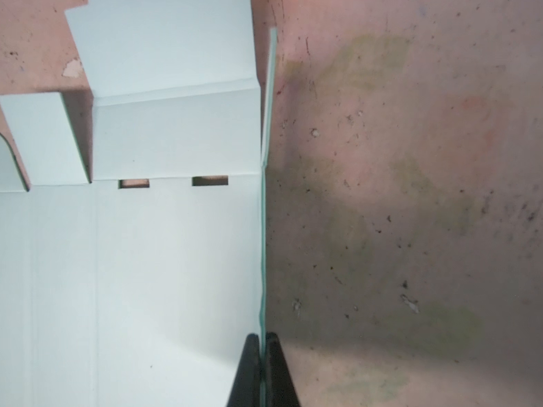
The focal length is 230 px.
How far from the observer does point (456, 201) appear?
0.421ft

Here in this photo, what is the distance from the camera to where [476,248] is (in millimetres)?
127

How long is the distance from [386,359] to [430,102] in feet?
0.429

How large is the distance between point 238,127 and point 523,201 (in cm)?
15.2

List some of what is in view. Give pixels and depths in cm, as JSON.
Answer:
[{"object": "blank", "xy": [66, 282], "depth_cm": 12.2}]

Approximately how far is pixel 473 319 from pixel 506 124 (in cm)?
9.7

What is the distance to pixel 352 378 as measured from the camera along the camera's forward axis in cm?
12.5

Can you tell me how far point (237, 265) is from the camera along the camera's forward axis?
120 millimetres

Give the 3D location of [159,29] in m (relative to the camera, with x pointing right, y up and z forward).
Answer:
(-0.055, 0.079, 0.114)

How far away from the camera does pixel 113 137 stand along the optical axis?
0.412ft

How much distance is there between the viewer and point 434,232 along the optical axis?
0.128 metres

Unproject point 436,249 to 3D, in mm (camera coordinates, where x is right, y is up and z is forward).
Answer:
(87, -23, 127)

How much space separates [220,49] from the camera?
119mm

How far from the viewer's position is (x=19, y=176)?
129mm

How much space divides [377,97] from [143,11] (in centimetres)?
12.4
